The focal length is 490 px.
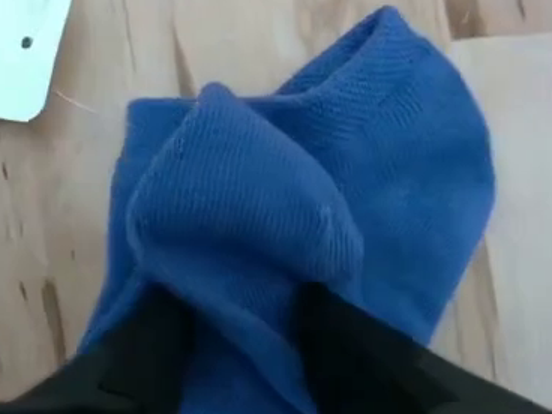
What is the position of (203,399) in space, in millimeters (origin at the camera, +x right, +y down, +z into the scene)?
(-15, 40, 97)

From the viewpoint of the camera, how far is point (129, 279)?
9.2cm

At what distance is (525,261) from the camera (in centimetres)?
12.1

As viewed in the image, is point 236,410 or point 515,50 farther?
point 515,50

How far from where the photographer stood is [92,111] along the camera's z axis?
97 millimetres

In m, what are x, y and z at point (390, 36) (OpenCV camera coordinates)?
(0.024, -0.037, 0.111)

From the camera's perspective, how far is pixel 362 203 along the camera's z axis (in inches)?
4.35

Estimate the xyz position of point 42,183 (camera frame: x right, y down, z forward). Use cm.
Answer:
(-4.8, -0.5, 9.4)

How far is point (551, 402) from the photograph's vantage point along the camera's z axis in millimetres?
122

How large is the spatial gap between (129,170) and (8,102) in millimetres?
29

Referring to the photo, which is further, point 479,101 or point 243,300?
point 479,101

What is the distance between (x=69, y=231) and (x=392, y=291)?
7.0 centimetres

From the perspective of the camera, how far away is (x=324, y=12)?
0.111m

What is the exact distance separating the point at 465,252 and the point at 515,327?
0.82 inches

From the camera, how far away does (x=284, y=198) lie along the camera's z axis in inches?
3.74

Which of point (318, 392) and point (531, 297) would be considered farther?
point (531, 297)

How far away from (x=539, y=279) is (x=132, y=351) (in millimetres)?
96

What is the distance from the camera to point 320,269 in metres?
0.098

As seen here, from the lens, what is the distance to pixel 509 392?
6.8 centimetres

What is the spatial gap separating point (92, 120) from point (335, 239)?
0.055m

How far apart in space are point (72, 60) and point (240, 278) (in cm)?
5.7
